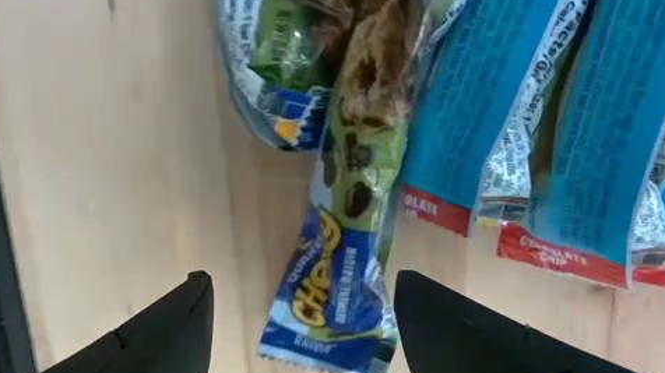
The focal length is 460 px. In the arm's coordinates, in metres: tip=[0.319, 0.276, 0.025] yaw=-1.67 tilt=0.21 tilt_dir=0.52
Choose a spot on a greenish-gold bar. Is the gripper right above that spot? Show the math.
Greenish-gold bar: at (344, 271)
Going straight down, the gripper lands at: (316, 288)
Gap right in the picture ≈ 0.006 m
Gap up in the picture ≈ 0.006 m
Picture right, in the arm's axes = (cos(yaw), sin(yaw)) = (cos(-1.67), sin(-1.67)) = (-0.099, -0.995)
Picture up, in the arm's axes = (-sin(yaw), cos(yaw)) = (0.995, -0.099)
Move = gap right × picture right + gap up × picture up = 0.006 × (-0.099, -0.995) + 0.006 × (0.995, -0.099) = (0.005, -0.007) m
Target = tip + move = (0.319, 0.276) + (0.005, -0.007) = (0.324, 0.269) m
Length of the move = √(0.005² + (-0.007)²) = 0.009 m
Lined up (within 0.02 m)? 0.009 < 0.02, so yes
